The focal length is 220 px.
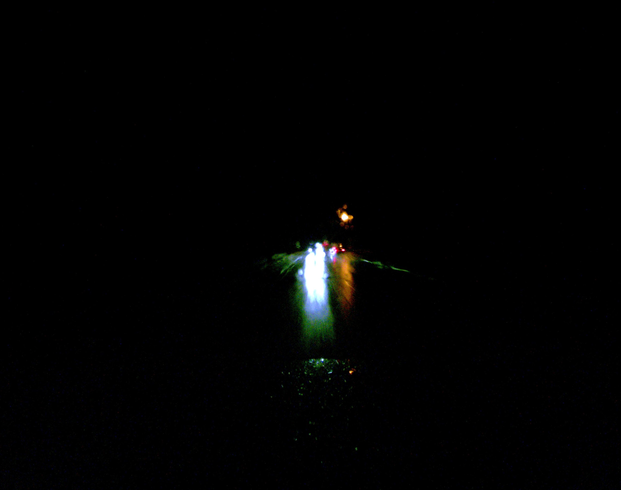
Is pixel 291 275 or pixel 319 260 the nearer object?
pixel 291 275

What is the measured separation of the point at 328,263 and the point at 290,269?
17.6ft

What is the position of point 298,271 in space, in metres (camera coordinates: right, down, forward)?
(-0.87, 1.57, 14.06)

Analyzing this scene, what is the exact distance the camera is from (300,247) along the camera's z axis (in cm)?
5467

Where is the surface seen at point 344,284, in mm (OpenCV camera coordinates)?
(1390, 1565, 9171)

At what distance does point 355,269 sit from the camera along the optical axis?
1405cm

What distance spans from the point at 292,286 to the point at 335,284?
6.00 feet

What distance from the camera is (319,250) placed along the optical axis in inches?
1565

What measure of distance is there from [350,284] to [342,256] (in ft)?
52.1

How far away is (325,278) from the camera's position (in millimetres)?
10976

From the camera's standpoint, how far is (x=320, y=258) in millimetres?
26577

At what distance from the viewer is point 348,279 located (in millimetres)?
10183

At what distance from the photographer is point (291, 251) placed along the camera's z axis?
38253 mm

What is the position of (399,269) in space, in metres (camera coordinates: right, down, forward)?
(5.10, 1.26, 12.61)

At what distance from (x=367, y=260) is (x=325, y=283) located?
38.0 feet

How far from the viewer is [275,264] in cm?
1778

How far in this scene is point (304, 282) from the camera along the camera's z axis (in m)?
10.1

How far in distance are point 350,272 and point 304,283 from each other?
404 cm

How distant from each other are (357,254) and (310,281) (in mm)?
19571
